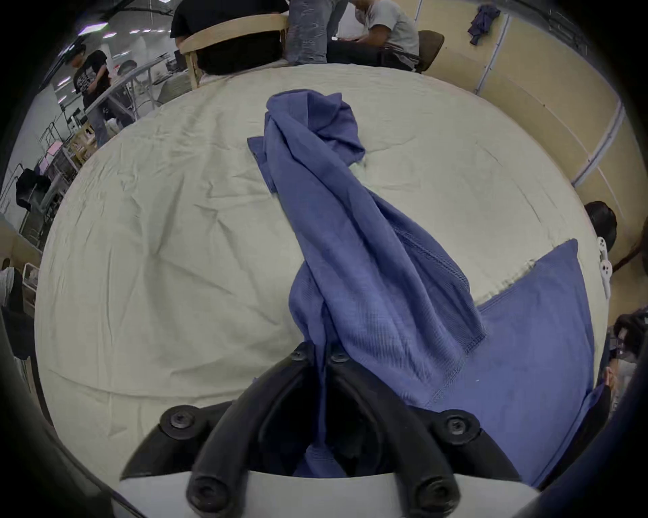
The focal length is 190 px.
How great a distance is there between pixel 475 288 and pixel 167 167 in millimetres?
353

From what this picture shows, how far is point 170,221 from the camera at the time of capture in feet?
0.45

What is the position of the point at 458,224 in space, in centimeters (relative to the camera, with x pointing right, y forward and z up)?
(12.5, 14.9, 3.3)

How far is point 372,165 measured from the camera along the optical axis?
0.17 m

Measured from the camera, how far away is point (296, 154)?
126 millimetres

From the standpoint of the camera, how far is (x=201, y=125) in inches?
8.26

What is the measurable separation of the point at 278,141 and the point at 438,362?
0.635 feet

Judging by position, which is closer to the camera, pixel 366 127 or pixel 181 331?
pixel 181 331

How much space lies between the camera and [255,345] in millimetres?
106

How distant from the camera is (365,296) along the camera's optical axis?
10.3 cm

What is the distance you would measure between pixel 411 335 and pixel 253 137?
0.24 m

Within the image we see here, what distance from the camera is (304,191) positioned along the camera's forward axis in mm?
123

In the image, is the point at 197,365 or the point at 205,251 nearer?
the point at 197,365

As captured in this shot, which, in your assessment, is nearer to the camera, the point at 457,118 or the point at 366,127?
the point at 366,127

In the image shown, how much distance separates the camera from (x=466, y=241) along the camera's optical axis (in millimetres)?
142

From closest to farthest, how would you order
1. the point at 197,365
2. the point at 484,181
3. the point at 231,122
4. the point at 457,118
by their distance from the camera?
the point at 197,365
the point at 484,181
the point at 231,122
the point at 457,118

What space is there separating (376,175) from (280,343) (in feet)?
0.53

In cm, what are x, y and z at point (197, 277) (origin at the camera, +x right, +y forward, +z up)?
(-9.3, 12.0, -1.3)

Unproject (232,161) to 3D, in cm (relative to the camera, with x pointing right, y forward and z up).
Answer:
(-9.6, 16.9, 10.3)

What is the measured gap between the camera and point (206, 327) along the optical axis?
0.352 ft

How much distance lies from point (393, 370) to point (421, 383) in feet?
0.08

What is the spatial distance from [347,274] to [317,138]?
10.0 cm

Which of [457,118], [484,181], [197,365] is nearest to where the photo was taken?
[197,365]
